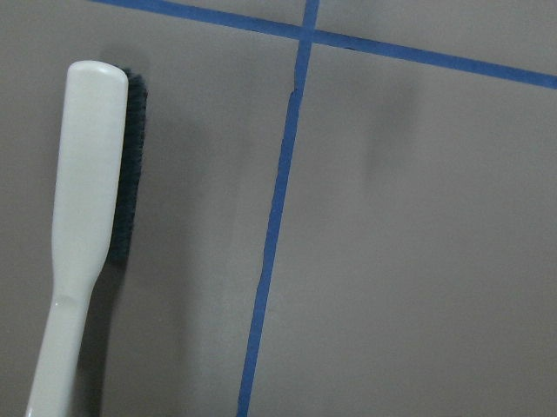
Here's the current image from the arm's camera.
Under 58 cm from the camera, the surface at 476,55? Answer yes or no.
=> Yes.
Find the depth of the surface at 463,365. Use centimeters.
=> Roughly 35.3 cm.
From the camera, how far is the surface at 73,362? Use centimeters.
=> Roughly 28.1 cm.
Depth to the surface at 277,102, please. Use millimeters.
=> Roughly 320 mm.
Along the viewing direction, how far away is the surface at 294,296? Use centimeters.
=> Roughly 34.0 cm.
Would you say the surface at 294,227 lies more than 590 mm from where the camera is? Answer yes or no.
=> No.
